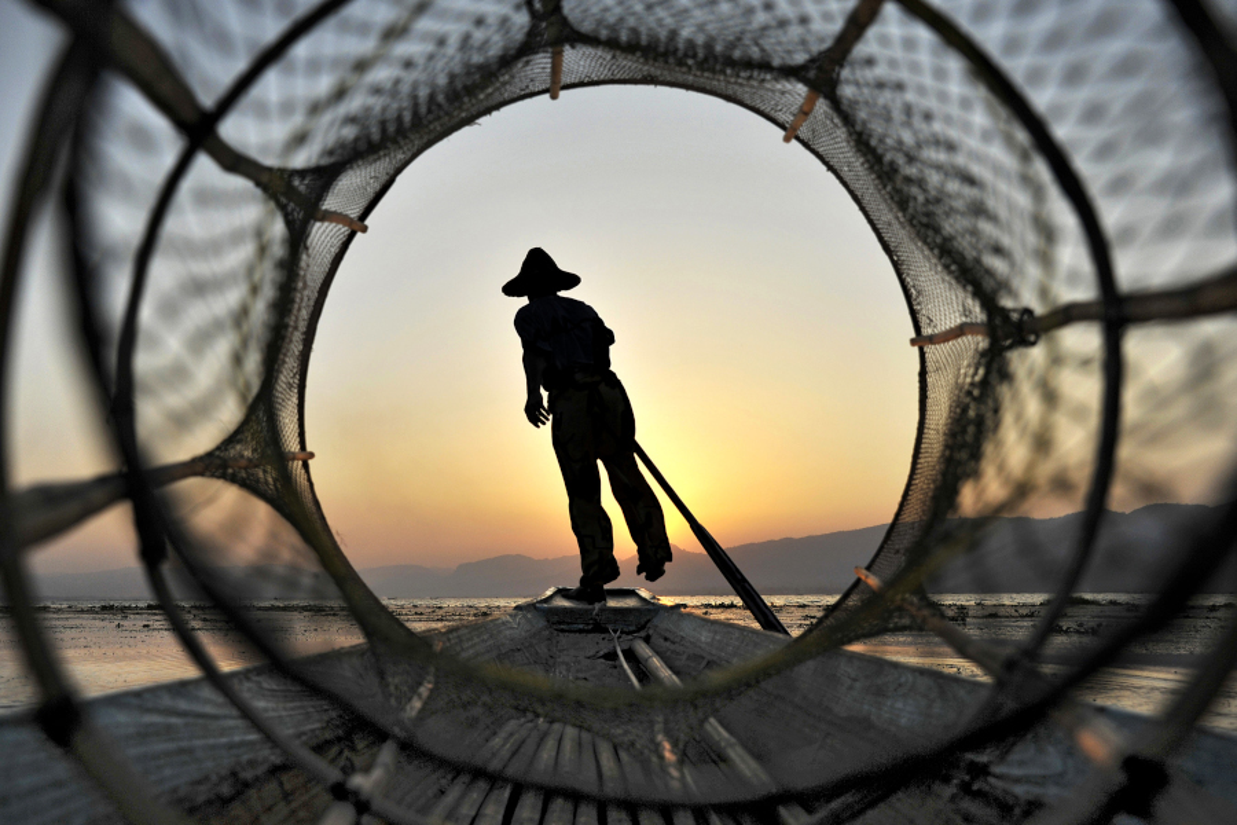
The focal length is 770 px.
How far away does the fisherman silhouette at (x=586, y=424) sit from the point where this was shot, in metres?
3.633 metres.
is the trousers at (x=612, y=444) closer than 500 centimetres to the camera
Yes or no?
Yes.
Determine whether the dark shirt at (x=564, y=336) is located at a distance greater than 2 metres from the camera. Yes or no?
Yes.
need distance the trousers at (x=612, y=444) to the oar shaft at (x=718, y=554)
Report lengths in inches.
35.2 inches.
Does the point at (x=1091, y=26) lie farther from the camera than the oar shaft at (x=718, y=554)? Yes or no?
No.
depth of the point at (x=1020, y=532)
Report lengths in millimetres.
1668 millimetres.
